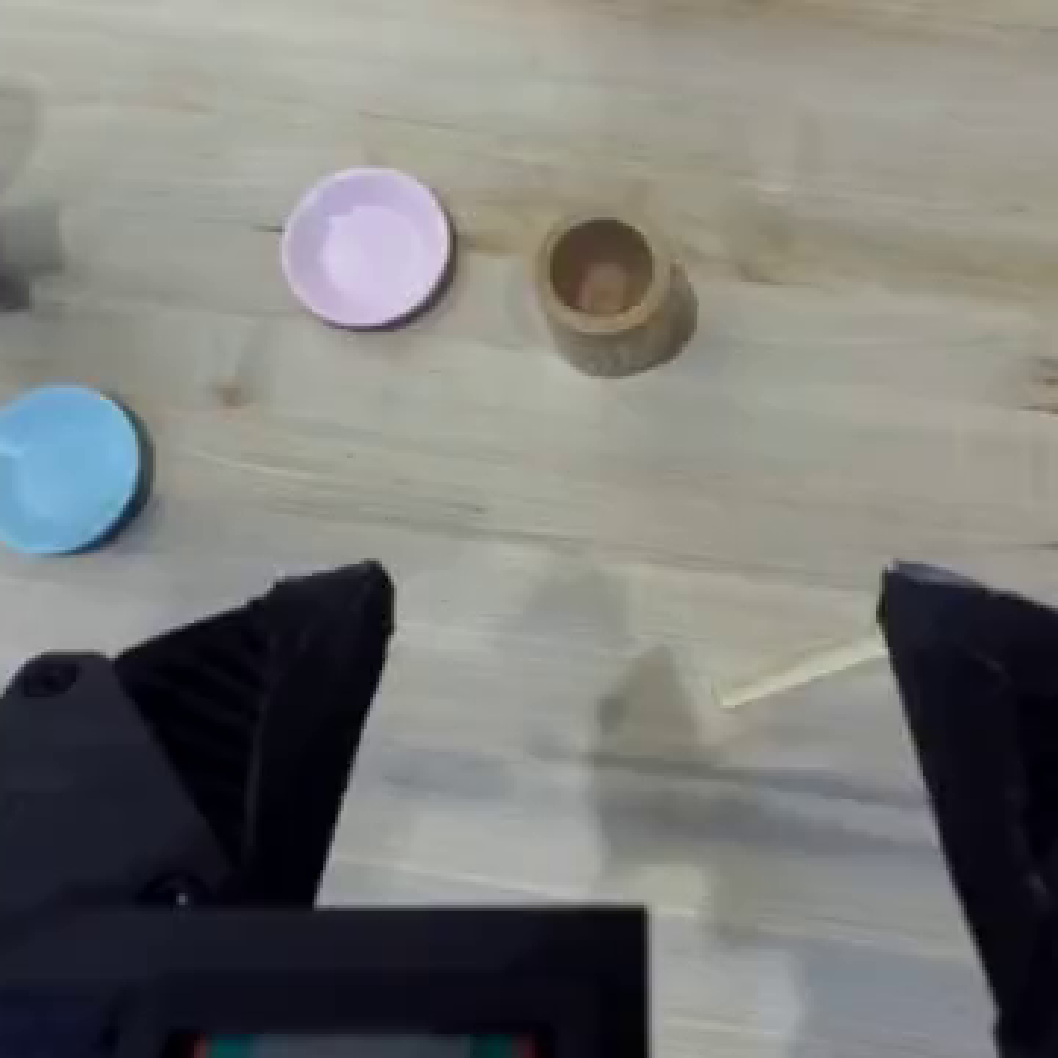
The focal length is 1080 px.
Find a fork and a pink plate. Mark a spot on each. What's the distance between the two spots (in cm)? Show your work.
Fork: at (797, 677), depth: about 46.2 cm
Pink plate: at (368, 242), depth: about 50.7 cm
Difference in the image plane: about 27.9 cm
Depth difference = 50.7 - 46.2 = 4.5 cm
Total distance = sqrt(difference in the image plane^2 + depth difference^2) = sqrt(27.9^2 + 4.5^2) = 28.3 cm
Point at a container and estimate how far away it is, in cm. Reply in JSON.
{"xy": [609, 289], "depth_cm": 47.7}
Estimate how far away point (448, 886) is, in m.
0.458
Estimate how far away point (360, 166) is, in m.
0.520
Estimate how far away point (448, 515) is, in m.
0.486
